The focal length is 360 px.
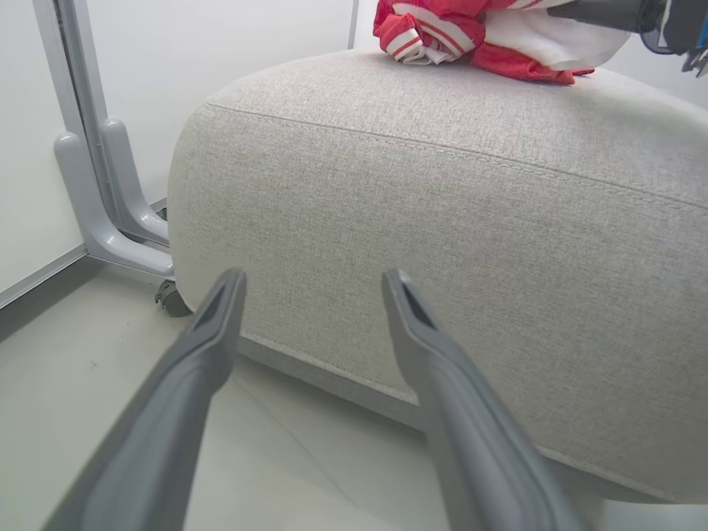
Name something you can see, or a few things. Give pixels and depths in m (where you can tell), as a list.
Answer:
- grey bracket leg (86, 197): 0.484 m
- small caster (172, 299)

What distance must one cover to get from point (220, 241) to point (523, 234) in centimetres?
23.6

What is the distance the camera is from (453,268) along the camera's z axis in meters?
0.249

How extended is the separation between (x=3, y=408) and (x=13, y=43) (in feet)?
1.361

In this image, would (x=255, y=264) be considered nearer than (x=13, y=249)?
Yes

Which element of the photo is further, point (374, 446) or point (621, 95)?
point (374, 446)

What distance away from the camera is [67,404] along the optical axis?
39.2 cm

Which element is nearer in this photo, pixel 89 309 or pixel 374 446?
pixel 374 446

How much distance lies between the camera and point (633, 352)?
235 millimetres

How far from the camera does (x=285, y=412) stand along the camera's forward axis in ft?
1.421

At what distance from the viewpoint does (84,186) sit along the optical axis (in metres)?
0.477

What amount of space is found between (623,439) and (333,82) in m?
0.351

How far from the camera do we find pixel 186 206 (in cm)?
31.4

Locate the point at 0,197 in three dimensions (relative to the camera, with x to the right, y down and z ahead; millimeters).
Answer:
(-417, -80, 377)

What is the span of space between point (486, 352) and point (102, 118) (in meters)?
0.573

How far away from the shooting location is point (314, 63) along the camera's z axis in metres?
0.344

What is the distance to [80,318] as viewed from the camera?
0.491 metres

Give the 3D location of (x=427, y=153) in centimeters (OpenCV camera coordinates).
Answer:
(4.9, -7.5, 24.2)
